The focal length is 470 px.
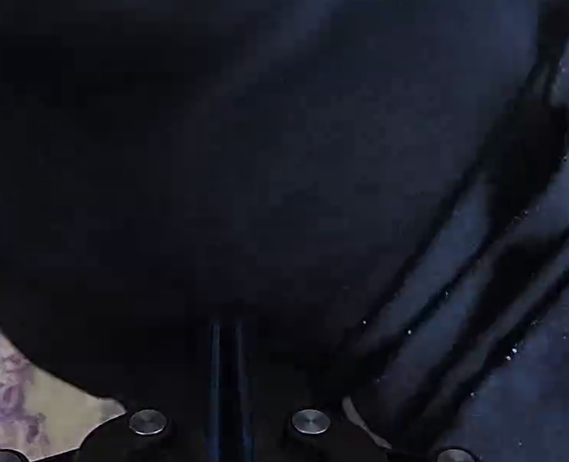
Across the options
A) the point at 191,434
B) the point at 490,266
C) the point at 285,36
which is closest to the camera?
the point at 191,434

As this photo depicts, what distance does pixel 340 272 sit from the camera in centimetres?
11.4

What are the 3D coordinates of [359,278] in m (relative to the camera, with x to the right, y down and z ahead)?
(0.018, 0.012, 0.113)

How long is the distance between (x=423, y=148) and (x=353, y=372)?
5.7 centimetres

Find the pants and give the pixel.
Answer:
(144,14)

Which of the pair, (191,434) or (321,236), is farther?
(321,236)

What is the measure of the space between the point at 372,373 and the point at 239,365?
0.107ft

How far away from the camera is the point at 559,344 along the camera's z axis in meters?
0.09

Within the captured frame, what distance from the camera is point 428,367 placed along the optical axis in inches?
3.98

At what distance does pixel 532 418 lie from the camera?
0.287 feet

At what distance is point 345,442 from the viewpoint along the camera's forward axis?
7.3 centimetres

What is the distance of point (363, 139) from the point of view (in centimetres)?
11.7

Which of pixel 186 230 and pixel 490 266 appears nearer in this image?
pixel 490 266

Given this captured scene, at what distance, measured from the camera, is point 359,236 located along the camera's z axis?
0.11 m

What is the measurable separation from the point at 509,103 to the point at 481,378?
0.07 m

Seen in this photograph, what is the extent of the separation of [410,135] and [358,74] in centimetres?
2.2

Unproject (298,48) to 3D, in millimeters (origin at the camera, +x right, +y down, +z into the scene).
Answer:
(5, -50, 122)

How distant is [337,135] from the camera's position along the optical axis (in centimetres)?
11.8
